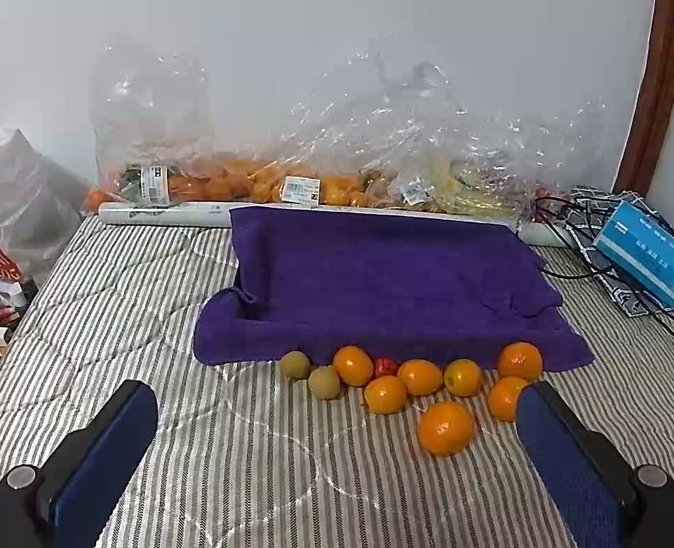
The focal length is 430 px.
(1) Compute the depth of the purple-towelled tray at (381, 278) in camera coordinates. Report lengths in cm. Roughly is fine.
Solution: Close to 49 cm.
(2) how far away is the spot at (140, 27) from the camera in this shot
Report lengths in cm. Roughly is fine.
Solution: About 52 cm from the camera.
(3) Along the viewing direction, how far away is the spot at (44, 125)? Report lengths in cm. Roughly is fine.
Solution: The camera is 58 cm from the spot at (44, 125).
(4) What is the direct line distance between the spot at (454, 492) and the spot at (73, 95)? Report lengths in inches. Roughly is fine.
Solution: roughly 29 in
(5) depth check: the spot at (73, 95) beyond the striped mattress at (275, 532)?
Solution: yes
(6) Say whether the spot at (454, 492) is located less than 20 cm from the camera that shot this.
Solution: no
